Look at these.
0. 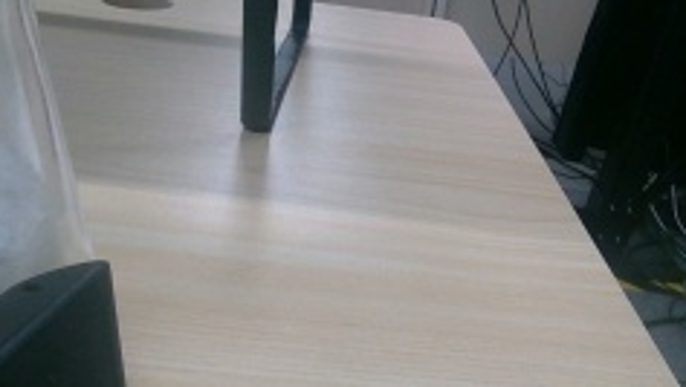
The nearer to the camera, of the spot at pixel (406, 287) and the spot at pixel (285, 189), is the spot at pixel (406, 287).
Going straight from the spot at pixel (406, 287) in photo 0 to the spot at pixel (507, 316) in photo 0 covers 31 millimetres.
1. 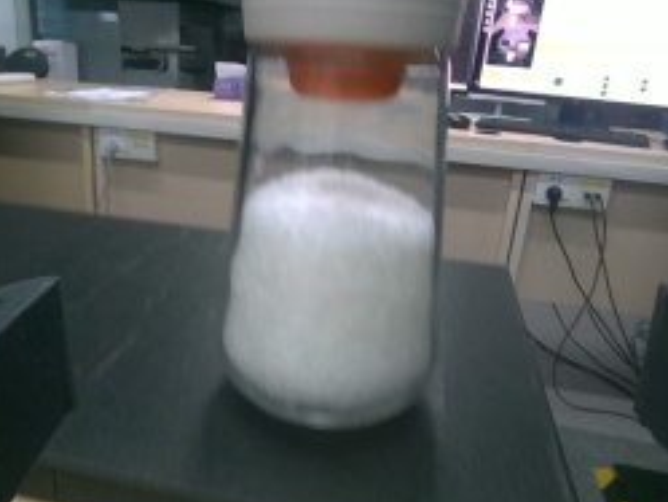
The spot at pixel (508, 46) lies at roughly 1703 millimetres from the camera.
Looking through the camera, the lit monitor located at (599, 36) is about 1631 millimetres away.
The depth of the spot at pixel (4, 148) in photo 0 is 89 millimetres.
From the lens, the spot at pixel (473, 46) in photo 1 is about 1728 millimetres away.
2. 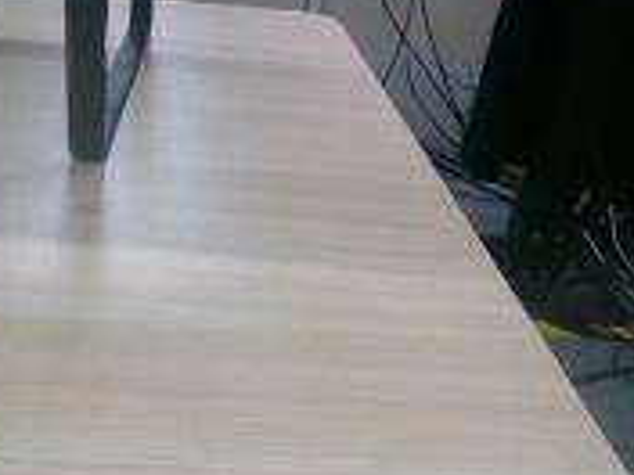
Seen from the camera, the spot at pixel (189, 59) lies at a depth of 422 millimetres.
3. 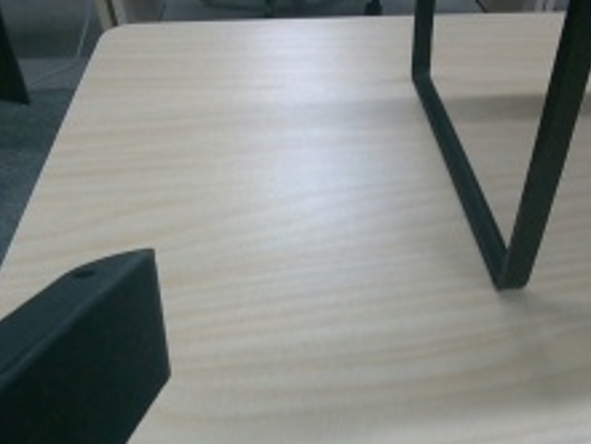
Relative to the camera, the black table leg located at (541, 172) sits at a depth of 176 millimetres.
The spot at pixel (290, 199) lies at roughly 267 millimetres from the camera.
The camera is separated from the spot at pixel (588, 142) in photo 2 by 1404 millimetres.
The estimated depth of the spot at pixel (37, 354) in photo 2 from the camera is 173 millimetres.
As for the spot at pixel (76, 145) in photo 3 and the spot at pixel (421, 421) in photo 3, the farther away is the spot at pixel (76, 145) in photo 3.
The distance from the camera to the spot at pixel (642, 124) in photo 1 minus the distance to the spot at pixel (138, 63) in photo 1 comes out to -3798 millimetres.
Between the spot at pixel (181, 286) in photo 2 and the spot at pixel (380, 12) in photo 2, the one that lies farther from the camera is the spot at pixel (380, 12) in photo 2.
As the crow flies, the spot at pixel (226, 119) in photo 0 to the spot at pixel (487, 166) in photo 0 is 121 millimetres.
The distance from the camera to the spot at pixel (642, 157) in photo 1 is 1440 millimetres.
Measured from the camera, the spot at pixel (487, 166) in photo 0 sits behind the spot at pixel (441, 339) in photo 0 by 114 millimetres.
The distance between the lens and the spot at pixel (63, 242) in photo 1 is 274 millimetres.
